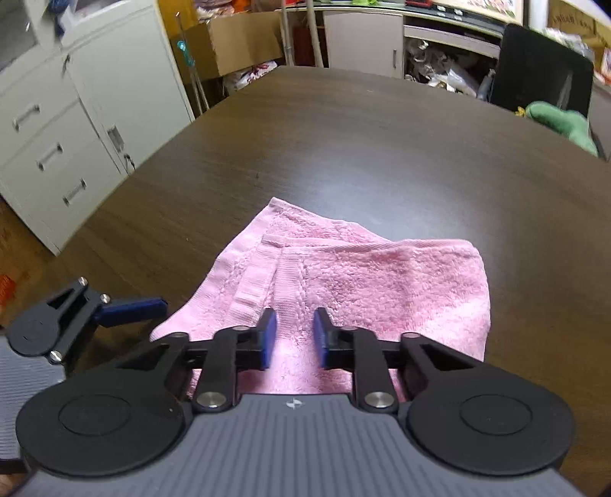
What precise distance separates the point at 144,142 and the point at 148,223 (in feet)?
3.077

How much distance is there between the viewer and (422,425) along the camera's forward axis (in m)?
0.047

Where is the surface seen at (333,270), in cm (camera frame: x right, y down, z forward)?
(2.4, 1.2, 18.4)

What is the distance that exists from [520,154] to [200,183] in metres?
0.417

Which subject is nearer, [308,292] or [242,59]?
[308,292]

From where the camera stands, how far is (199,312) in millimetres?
201

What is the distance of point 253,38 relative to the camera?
124.7cm

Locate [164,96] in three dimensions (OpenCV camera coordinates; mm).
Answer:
(-550, -640, 967)

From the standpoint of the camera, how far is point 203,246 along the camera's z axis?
25.0 cm

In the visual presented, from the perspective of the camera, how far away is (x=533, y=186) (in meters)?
0.247

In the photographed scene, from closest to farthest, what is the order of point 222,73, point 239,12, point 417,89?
1. point 417,89
2. point 222,73
3. point 239,12

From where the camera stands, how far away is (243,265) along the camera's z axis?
215 mm

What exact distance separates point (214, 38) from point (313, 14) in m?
0.486

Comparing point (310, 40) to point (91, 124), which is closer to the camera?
point (91, 124)

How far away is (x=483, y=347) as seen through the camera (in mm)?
133

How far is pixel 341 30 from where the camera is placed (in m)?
1.140

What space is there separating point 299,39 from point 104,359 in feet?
5.778

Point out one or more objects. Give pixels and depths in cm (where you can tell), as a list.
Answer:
- towel [366, 283]: 17.6 cm
- green cloth [561, 122]
